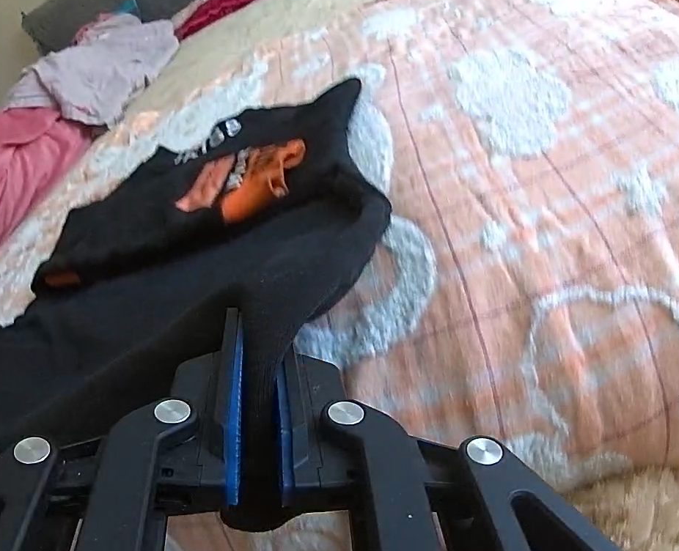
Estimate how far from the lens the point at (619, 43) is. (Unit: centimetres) From where the picture was taken, the point at (619, 43) is about 28.6 cm away.
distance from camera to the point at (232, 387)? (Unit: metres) From the lens, the point at (232, 387) is about 0.085 m away.
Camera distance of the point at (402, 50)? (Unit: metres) The point at (402, 50) lies at roughly 0.464 m from the camera.
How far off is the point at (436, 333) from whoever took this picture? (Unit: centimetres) From the lens, the point at (436, 333) is about 21.4 cm away.
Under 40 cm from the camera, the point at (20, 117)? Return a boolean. false
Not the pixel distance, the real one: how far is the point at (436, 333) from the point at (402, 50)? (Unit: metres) In the real scene, the point at (436, 333) and the point at (402, 50) are separated by 0.375 m, point to point.
